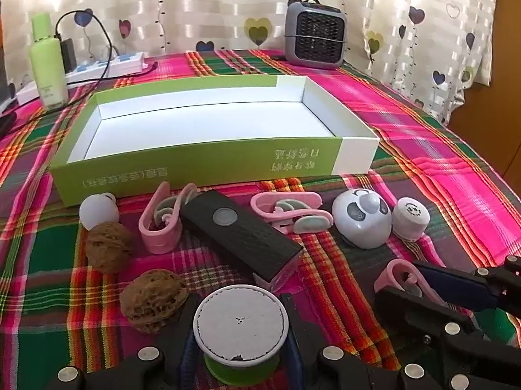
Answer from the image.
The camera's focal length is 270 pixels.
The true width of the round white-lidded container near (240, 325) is 33 millimetres.
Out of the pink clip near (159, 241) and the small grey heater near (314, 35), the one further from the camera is the small grey heater.
